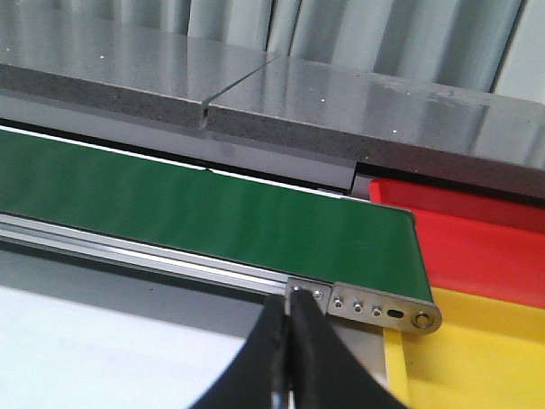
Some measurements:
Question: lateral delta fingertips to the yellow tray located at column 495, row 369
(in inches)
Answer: right by 6.6in

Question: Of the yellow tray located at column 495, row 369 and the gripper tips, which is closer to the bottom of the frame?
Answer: the yellow tray located at column 495, row 369

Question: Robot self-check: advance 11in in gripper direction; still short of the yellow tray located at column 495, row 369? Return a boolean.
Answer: false

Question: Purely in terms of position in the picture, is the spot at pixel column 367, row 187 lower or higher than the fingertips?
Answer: higher

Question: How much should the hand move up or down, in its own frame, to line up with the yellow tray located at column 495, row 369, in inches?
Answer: down by 7.2in

